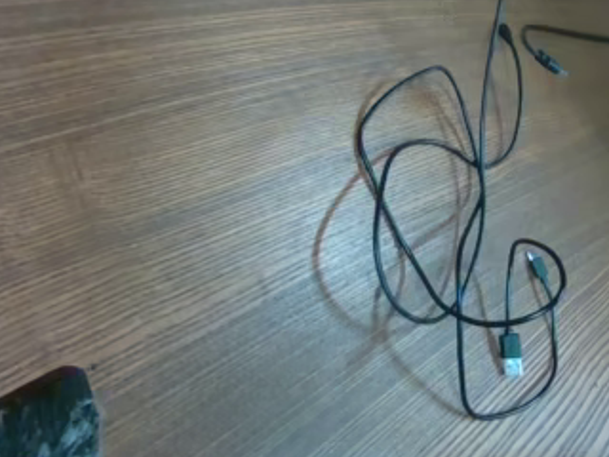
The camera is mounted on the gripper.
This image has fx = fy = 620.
Quick one: depth of the surface at (261, 206), in centimeters? -> 33.4
Distance from the surface at (522, 73) to the surface at (54, 138), in centimeters? -> 40.3
For the surface at (202, 164) and the surface at (522, 73), whose distance to the camera is larger? -> surface at (522, 73)
Estimate depth: the surface at (543, 437). (Unit: centimeters) -> 43.5
Is the surface at (0, 454) in excess of 5.5 centimetres from the lens? Yes or no? -> yes
How much more remote from the camera is the surface at (333, 27) than the surface at (54, 138), in centimeters? -> 11.6
How far is the surface at (261, 206) to the surface at (333, 27), in centimeters? -> 14.0
